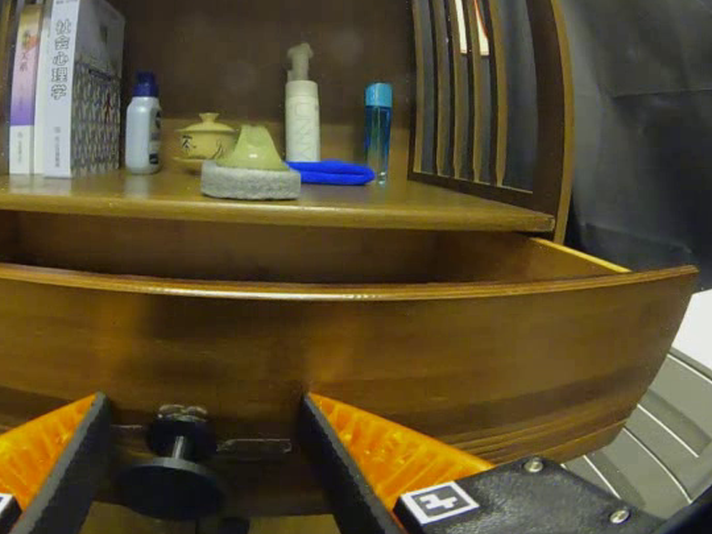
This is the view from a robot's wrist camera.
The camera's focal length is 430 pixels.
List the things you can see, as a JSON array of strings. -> ["wooden drawer", "dark round knob", "wooden shelf", "books", "white bottle with dark blue cap", "small lidded pot", "green-handled brush or scrubber", "white pump bottle", "blue cloth", "clear blue bottle", "wooden slats", "dark cloth", "orange and black gripper fingers"]
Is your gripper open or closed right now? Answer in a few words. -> It is open.
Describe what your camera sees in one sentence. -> Two orange and black gripper fingers are in front of an open, curved-front wooden drawer with a dark round knob, below a wooden shelf holding books, bottles, a small lidded pot, a green-handled brush or scrubber and a blue cloth.
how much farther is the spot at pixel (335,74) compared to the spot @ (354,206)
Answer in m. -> 0.269 m
